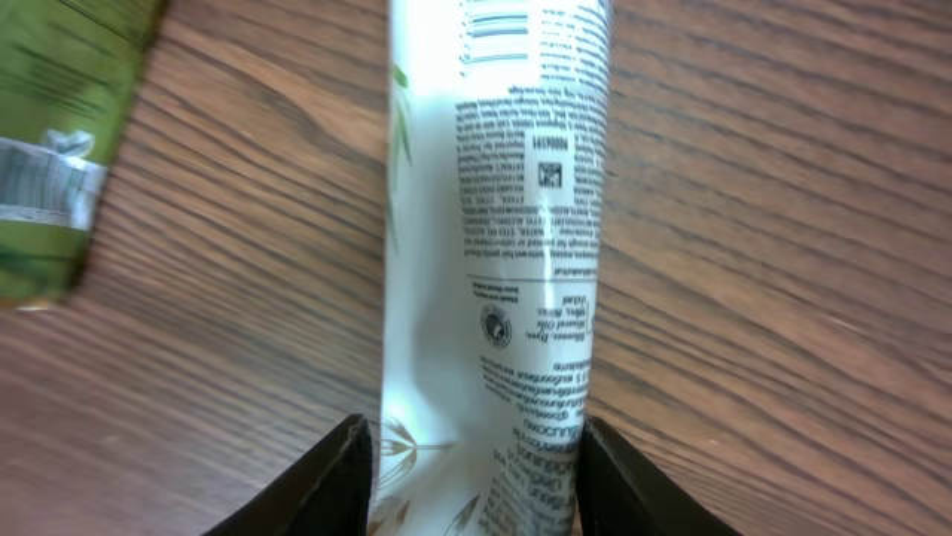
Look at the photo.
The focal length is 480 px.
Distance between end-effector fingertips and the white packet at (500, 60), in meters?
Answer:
approx. 0.07 meters
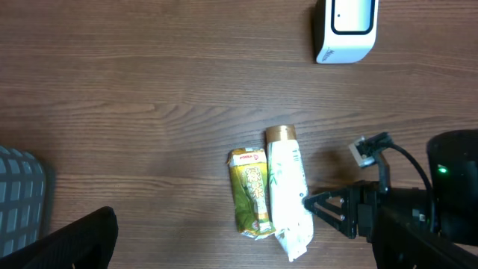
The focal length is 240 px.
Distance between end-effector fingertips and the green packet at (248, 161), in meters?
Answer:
approx. 0.28 meters
